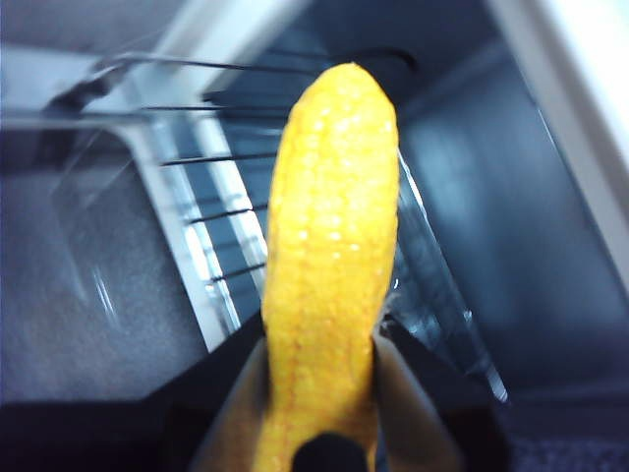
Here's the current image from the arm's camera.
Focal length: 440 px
what depth is the corn seen at [328, 246] at
I need it in metres. Number only.

0.102

how far past the surface at [46, 243] is the surface at [492, 307], depth-wise
I need it in metres. Number only.

0.182

Which has the larger depth value, the surface at [514, 288] or the surface at [369, 292]?

surface at [514, 288]

